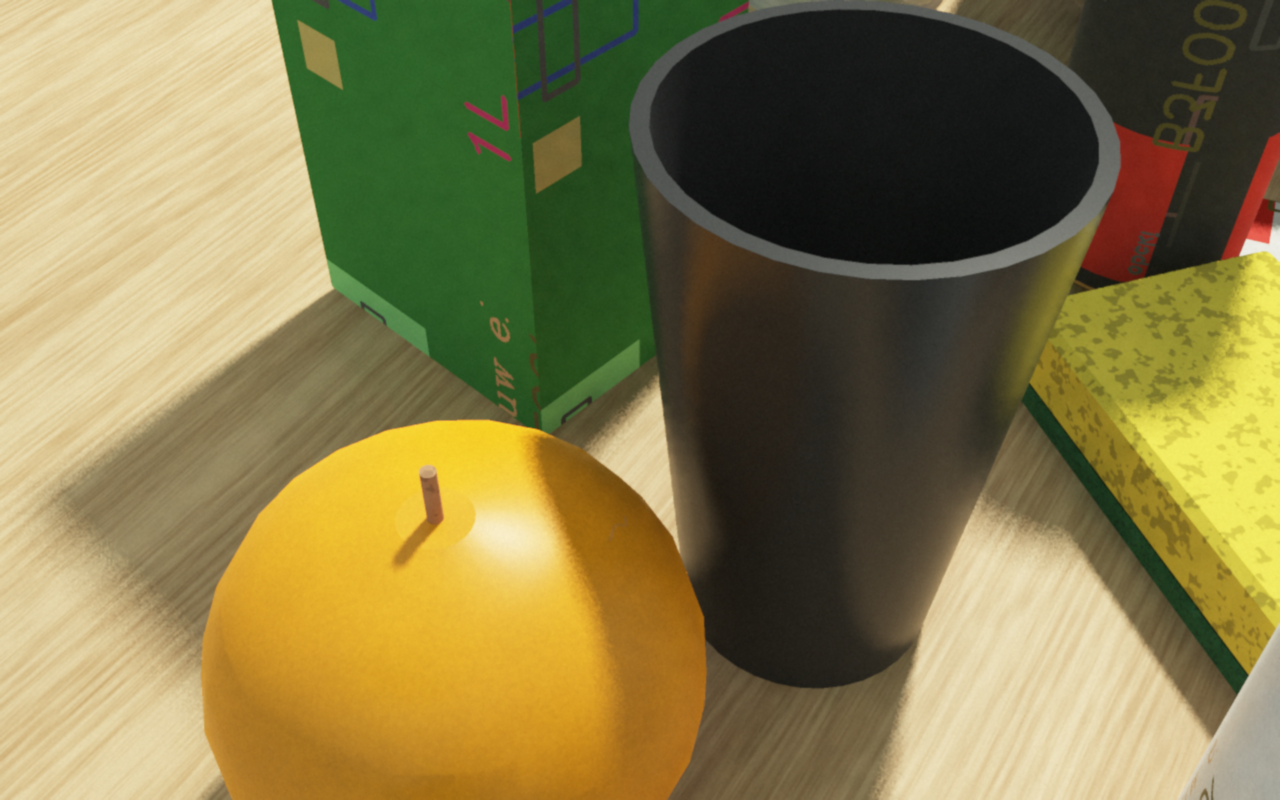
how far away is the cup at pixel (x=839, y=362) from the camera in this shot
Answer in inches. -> 7.4 in.
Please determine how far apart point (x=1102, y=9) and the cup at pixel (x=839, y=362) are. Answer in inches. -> 6.2 in.
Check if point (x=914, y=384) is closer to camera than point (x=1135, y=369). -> Yes.
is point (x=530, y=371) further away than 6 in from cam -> Yes.
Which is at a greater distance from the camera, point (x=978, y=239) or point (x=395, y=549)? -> Point (x=978, y=239).
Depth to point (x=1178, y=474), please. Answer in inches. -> 10.6 in.
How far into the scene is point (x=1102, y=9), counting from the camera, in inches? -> 11.9 in.
